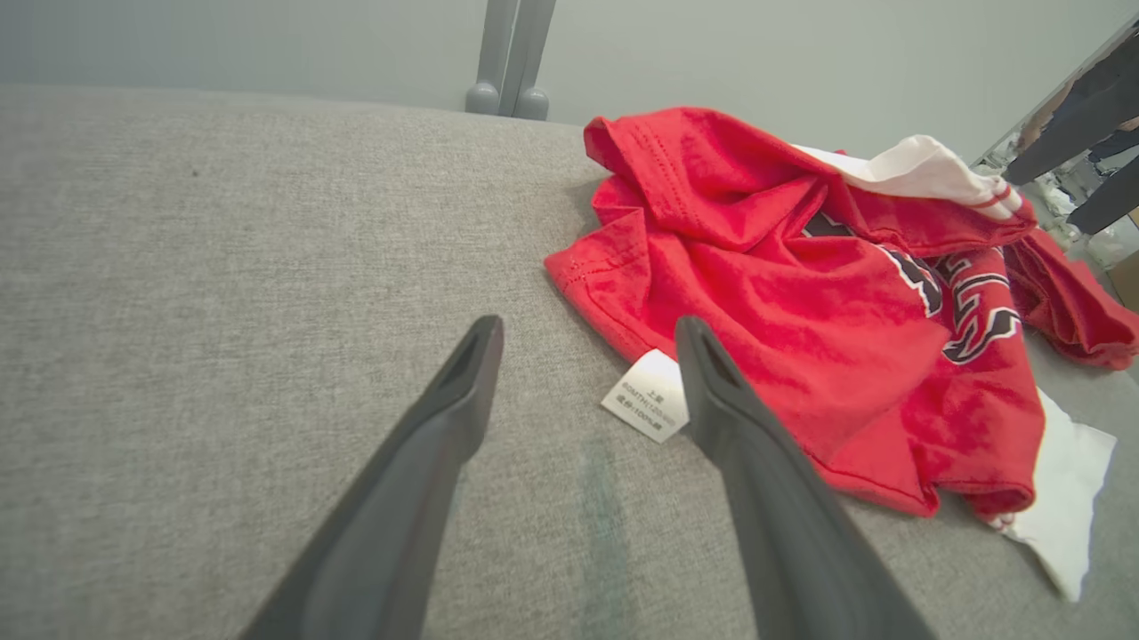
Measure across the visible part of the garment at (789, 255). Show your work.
Real size ≈ 22.8 cm
Edges: (584, 131), (1039, 406)
Size in pixels = sqrt((1039 - 584)^2 + (406 - 131)^2) = 532 px
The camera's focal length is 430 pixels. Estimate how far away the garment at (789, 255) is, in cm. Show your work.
Distance from the camera = focal length * real size / size in pixels = 430 * 22.8 / 532 = 18.4 cm
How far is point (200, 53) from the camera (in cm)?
40.8
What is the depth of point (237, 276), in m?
0.14
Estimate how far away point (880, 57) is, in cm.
65.3
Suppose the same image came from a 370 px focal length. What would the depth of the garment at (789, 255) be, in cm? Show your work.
Distance from the camera = focal length * real size / size in pixels = 370 * 22.8 / 532 = 15.9 cm
